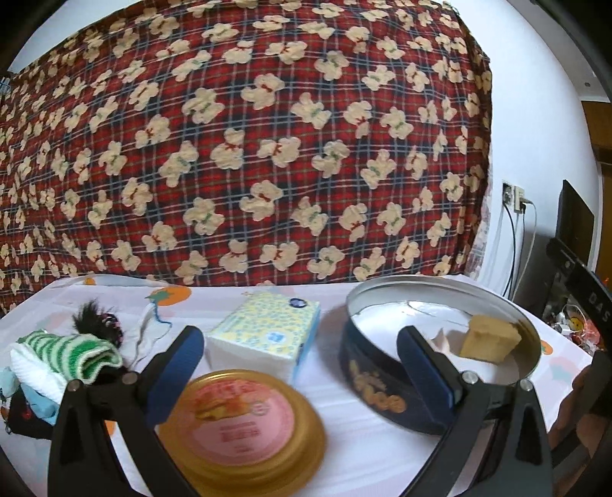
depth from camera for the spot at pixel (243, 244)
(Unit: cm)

43.4cm

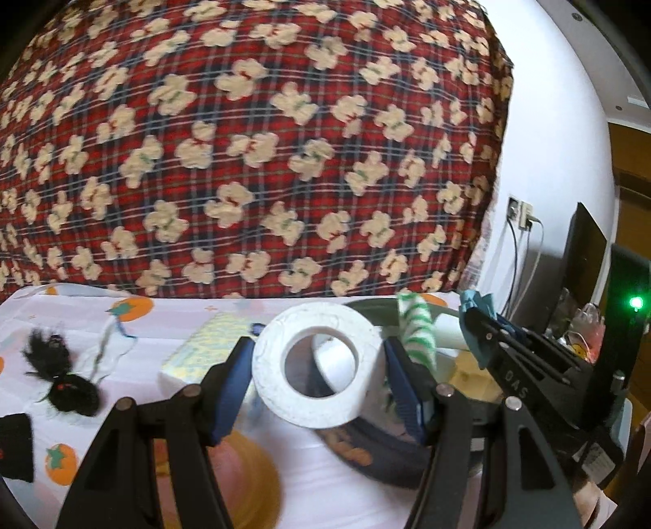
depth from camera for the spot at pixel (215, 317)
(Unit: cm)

27.8cm

